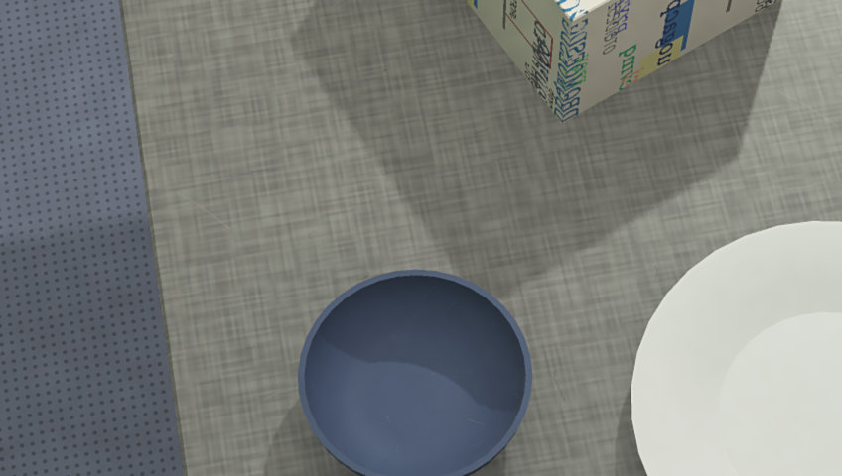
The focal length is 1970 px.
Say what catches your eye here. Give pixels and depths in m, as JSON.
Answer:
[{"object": "bowl", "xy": [415, 376], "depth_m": 0.934}]

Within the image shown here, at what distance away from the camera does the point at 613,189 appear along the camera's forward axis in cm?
98.3

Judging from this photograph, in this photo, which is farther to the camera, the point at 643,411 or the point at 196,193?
the point at 196,193

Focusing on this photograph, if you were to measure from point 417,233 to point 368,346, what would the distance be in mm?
68

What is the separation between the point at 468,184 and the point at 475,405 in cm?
12.1

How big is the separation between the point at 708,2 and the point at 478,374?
0.731 feet

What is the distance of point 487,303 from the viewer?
924 millimetres

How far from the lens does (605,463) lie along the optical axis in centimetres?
91.7

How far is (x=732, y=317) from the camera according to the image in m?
0.940

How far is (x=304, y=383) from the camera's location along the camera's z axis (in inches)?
35.54

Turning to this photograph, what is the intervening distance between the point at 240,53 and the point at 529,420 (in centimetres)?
25.2

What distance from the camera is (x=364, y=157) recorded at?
99.4 cm

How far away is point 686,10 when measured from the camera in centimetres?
97.8

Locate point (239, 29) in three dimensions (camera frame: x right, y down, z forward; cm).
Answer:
(-9.5, -10.9, 103.0)

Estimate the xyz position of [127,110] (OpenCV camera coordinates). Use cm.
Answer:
(-30.2, -13.1, 202.9)

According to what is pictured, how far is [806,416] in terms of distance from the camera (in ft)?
3.024

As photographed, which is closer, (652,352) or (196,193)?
(652,352)

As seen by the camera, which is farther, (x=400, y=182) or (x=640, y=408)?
(x=400, y=182)
